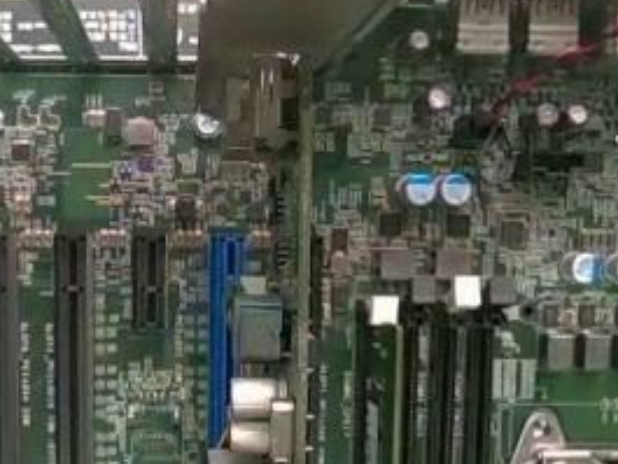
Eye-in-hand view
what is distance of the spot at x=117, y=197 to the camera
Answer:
24.4 centimeters.
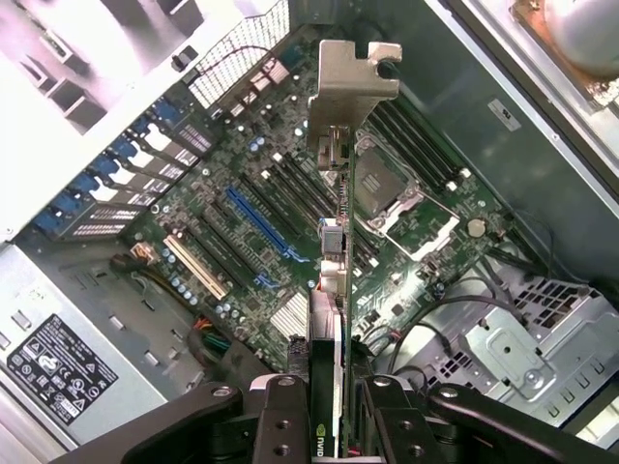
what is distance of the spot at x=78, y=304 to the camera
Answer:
26.8 centimeters.
